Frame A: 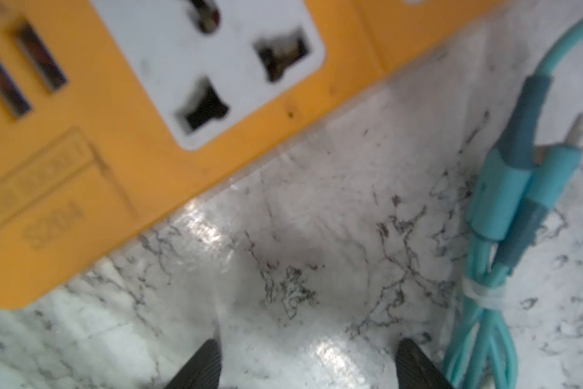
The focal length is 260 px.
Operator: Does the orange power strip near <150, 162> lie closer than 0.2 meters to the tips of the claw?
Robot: Yep
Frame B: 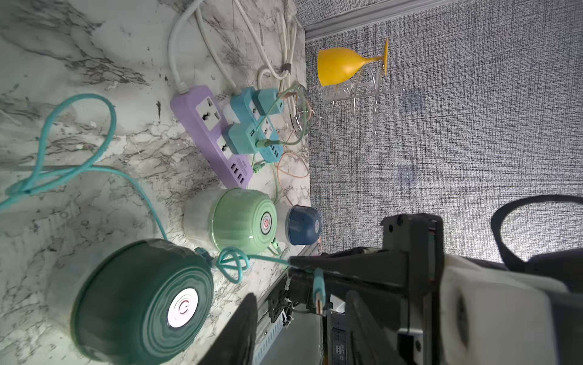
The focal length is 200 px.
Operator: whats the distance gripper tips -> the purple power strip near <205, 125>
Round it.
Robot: 0.26 meters
